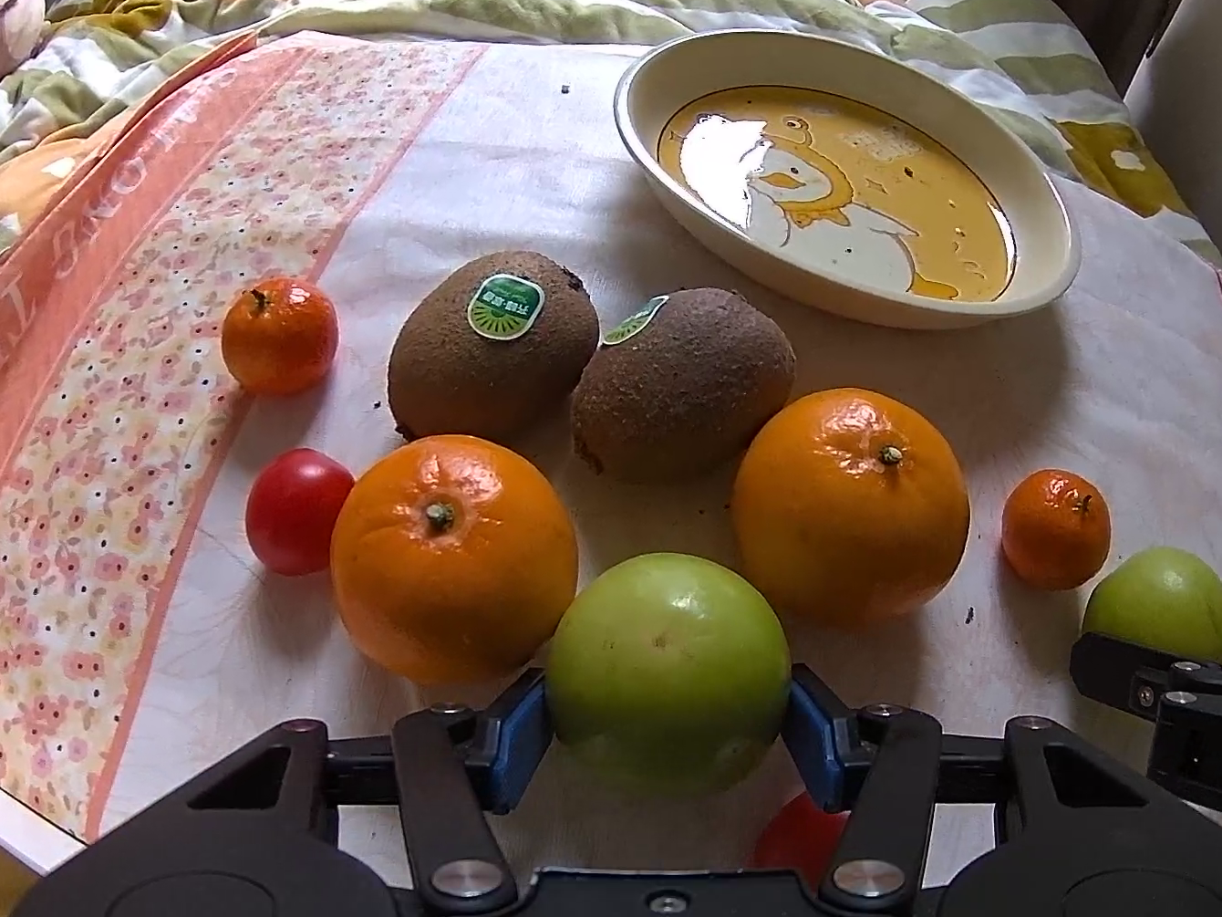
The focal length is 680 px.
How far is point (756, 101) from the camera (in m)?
0.281
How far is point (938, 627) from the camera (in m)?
0.188
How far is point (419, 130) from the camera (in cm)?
25.7
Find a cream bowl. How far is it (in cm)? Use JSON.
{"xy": [686, 69], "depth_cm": 26.0}
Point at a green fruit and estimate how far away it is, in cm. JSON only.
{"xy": [670, 659], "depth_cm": 11.9}
